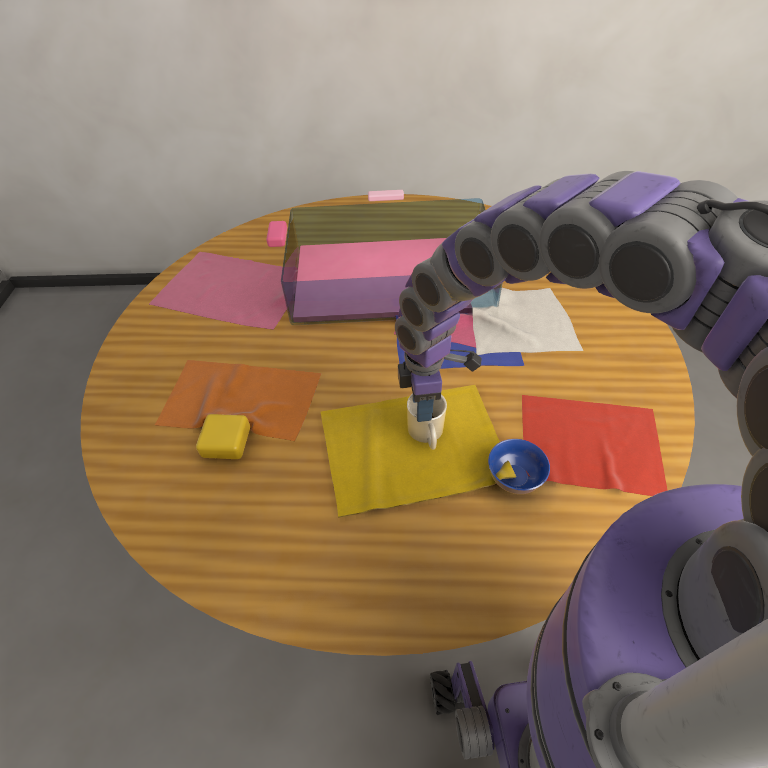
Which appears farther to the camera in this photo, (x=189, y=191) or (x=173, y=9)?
(x=189, y=191)

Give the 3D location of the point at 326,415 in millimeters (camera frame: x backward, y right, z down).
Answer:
(-1142, -127, 69)

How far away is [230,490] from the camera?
1.032 m

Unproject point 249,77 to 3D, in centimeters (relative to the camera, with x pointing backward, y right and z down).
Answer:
(-195.6, -50.7, -115.6)

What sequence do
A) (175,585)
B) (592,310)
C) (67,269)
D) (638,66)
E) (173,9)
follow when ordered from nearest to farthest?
1. (175,585)
2. (592,310)
3. (173,9)
4. (638,66)
5. (67,269)

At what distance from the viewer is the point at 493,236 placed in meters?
0.566

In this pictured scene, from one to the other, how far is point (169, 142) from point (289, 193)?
516 millimetres

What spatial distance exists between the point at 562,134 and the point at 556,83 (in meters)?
0.204

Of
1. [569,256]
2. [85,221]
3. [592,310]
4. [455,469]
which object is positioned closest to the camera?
[569,256]

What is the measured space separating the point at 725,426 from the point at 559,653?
1867 millimetres

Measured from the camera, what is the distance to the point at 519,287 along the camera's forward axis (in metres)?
1.420

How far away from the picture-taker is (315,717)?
54.86 inches

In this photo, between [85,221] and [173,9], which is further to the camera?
[85,221]

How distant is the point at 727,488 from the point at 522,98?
1.934 m

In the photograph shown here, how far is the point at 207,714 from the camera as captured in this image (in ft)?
4.610

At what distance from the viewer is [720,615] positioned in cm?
38.3

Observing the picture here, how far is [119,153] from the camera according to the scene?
2173 mm

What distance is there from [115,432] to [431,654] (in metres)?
1.046

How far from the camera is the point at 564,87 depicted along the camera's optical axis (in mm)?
1986

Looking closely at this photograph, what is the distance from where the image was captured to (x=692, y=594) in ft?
1.383

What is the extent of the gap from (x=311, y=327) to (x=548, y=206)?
0.905 metres

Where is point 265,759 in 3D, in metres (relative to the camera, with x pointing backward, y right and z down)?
(-1.336, -0.305, 0.967)

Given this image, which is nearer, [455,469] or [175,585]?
[175,585]
